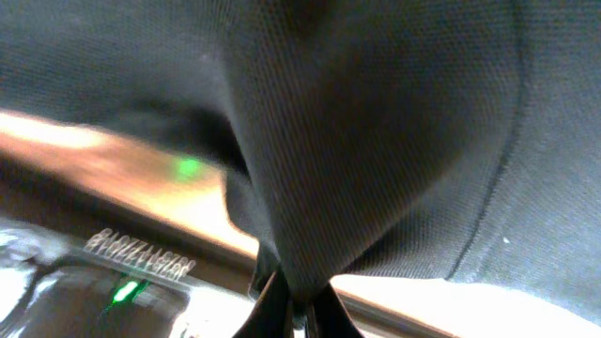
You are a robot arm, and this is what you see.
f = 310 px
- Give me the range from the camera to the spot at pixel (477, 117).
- 9.0 cm
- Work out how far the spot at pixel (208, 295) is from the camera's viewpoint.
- 16.1 cm
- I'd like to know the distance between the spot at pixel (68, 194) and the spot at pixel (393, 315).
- 20.1 cm
